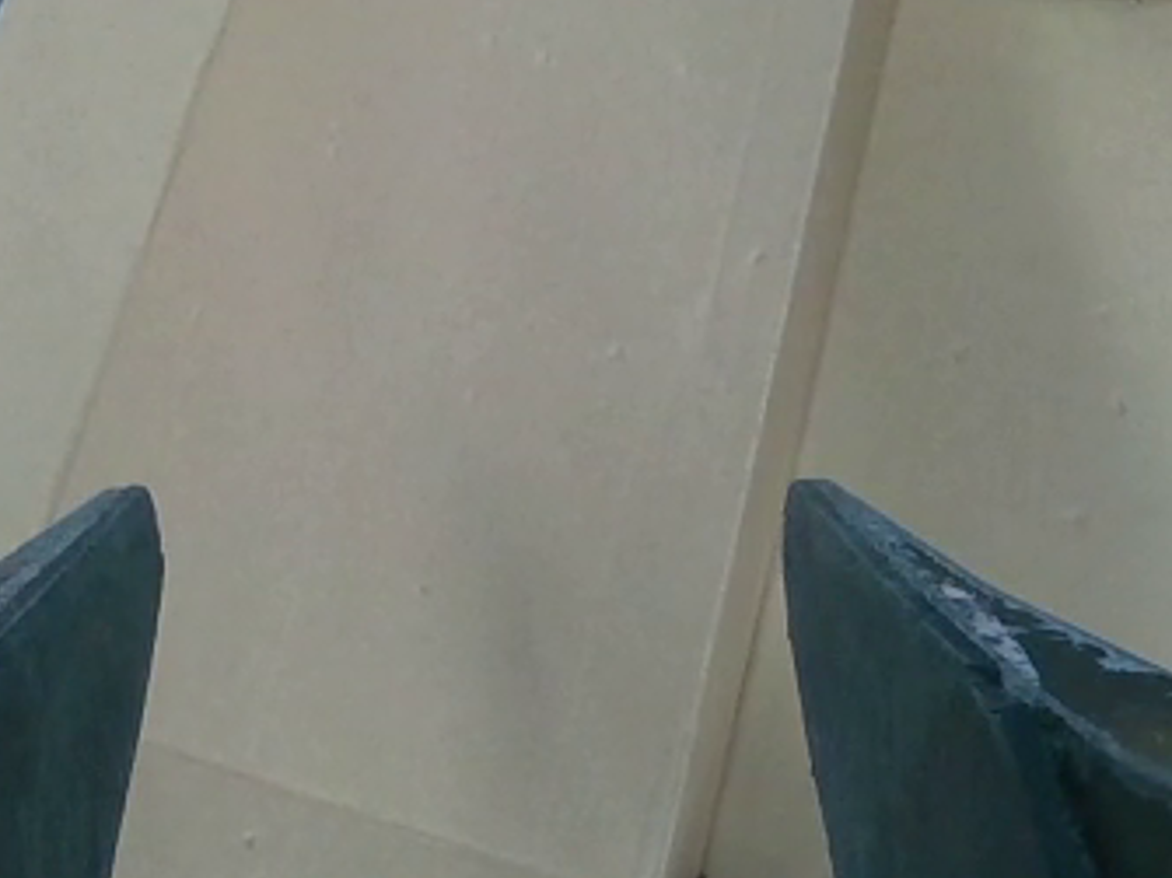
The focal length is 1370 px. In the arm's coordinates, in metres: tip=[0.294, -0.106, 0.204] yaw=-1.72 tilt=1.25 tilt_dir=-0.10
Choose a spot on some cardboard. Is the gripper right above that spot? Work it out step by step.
Cardboard: at (648, 131)
Where the gripper would land: (550, 680)
Gap right in the image ≈ 0.026 m
Gap up in the image ≈ 0.120 m
Image right, in the arm's axes = (cos(yaw), sin(yaw)) = (cos(-1.72), sin(-1.72)) = (-0.149, -0.989)
Image up, in the arm's axes = (-sin(yaw), cos(yaw)) = (0.989, -0.149)
Move = gap right × image right + gap up × image up = 0.026 × (-0.149, -0.989) + 0.120 × (0.989, -0.149) = (0.115, -0.044) m
Goal = tip + move = (0.294, -0.106) + (0.115, -0.044) = (0.409, -0.150) m
Length of the move = √(0.115² + (-0.044)²) = 0.123 m
Lined up (within 0.02 m)? 0.123 ≥ 0.02, so no
